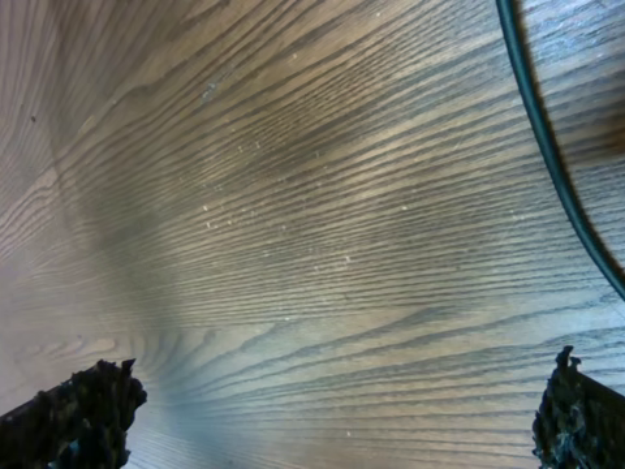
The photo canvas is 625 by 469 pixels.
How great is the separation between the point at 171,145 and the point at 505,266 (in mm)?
191

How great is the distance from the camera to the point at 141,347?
0.405 m

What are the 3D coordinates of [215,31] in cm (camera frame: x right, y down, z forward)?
(-4.4, -9.2, 19.4)

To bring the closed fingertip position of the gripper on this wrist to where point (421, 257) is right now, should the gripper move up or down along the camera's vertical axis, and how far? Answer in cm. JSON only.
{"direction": "up", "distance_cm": 2.5}

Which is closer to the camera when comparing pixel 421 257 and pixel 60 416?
pixel 60 416

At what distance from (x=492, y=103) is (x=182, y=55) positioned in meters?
0.153

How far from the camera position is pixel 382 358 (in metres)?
0.216

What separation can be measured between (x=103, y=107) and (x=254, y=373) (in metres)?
0.201

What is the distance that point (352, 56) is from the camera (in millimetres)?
159

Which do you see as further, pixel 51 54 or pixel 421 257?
pixel 51 54

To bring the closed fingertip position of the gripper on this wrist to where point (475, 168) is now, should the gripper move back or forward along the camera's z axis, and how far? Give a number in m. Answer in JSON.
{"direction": "forward", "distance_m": 0.052}

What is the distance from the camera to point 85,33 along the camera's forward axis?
0.255m

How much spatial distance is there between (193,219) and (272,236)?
2.57 inches

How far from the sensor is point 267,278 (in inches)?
9.68

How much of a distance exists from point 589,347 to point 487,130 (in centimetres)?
8.8

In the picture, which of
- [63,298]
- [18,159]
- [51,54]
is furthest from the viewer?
[63,298]

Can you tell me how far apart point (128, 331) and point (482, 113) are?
377 mm

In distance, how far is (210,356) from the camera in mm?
329

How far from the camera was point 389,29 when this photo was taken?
0.146 m

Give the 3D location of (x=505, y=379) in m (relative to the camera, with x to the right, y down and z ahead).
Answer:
(0.083, 0.062, 0.175)

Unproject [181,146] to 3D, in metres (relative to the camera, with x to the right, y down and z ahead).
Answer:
(-0.073, -0.050, 0.244)

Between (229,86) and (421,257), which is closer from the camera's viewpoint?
(421,257)

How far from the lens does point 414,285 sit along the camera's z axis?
18.5 centimetres

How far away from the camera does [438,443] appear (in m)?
0.217

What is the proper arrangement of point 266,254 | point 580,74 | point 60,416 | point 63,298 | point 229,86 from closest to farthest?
point 60,416
point 580,74
point 229,86
point 266,254
point 63,298

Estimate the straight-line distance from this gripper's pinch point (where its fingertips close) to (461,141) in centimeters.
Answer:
9.7

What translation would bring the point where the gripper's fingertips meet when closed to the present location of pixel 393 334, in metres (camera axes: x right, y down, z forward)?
(0.033, 0.014, 0.109)
